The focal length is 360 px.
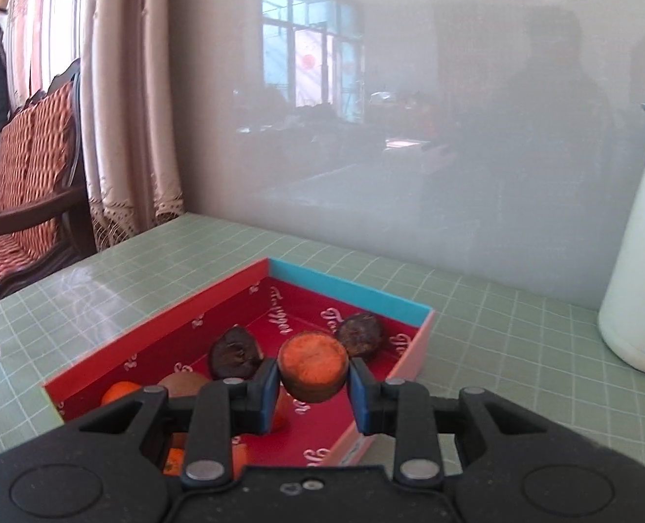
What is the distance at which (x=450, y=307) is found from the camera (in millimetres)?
365

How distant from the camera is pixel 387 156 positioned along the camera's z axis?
46.8cm

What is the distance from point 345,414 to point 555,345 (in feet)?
0.733

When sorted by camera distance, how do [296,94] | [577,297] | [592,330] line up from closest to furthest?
[592,330] → [577,297] → [296,94]

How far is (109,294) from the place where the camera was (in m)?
0.379

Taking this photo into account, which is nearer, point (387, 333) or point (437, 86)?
point (387, 333)

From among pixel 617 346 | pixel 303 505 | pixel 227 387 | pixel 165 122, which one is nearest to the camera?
pixel 303 505

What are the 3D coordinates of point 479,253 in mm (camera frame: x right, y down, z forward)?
(203, -12, 442)

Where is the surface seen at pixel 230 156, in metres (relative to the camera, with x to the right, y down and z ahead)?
(-0.163, -0.190, 0.620)

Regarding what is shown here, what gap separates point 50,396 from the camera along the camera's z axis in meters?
0.167

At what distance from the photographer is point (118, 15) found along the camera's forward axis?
1.575 feet

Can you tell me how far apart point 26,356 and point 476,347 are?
1.440 ft

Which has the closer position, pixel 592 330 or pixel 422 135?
pixel 592 330

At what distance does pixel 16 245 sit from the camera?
100.3 cm

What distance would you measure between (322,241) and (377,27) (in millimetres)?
333

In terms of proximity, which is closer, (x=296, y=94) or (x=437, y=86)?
(x=437, y=86)

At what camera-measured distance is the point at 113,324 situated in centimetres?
32.7

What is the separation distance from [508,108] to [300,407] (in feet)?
1.266

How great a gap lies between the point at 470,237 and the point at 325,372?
0.383m

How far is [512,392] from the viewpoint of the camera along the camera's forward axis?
25.2 cm

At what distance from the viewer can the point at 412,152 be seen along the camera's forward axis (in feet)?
1.465

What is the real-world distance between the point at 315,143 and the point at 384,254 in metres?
0.193

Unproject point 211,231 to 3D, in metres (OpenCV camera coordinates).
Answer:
(-0.176, -0.049, 0.561)
